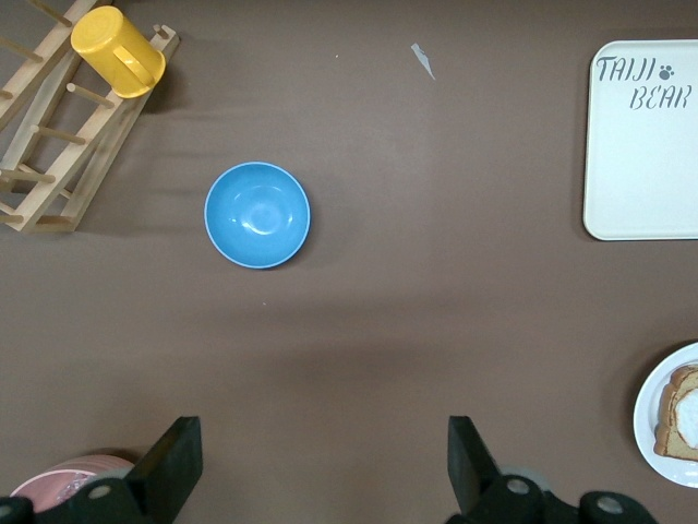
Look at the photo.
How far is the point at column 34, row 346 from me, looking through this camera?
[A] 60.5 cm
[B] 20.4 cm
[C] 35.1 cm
A
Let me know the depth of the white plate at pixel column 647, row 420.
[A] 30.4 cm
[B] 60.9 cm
B
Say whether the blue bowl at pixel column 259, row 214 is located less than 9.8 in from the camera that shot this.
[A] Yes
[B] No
B
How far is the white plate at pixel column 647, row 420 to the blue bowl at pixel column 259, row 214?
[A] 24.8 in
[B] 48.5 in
A
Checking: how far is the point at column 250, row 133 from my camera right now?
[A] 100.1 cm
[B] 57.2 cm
B
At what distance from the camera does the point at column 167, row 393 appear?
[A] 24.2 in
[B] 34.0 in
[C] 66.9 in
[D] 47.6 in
A
